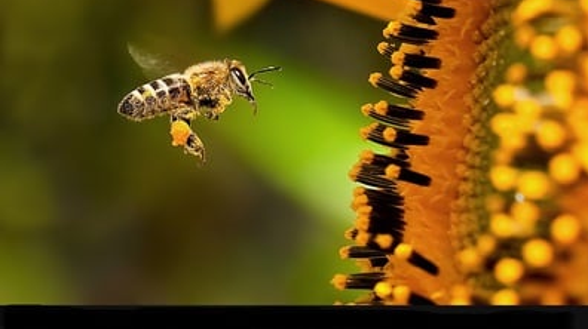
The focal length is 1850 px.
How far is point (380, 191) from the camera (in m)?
0.169
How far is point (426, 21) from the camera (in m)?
0.166
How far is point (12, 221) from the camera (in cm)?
19.0
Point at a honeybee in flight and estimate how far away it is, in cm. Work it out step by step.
Location: (192, 97)
Edges: (121, 114), (279, 68)
Apparent size = sqrt((279 - 121)^2 + (114 - 68)^2) = 165 px
Real size ≈ 1.6 cm
Distance from the camera = focal length * real size / apparent size = 1850 * 1.6 / 165 = 17.9 cm
